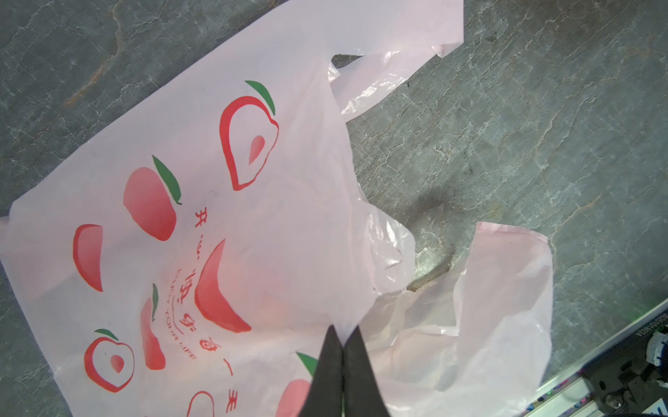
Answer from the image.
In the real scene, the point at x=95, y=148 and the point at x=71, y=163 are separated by 3.3 cm, point to point.
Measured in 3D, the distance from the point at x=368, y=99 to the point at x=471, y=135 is 12.3 cm.
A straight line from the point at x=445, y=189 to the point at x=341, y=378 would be 23.6 cm long.
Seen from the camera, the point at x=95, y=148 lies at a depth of 24.9 cm.
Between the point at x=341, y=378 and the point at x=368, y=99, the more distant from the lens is the point at x=368, y=99.
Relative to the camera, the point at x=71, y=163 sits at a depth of 25.4 cm.
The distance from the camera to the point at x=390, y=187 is 26.0 cm.
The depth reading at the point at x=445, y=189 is 26.3 cm.
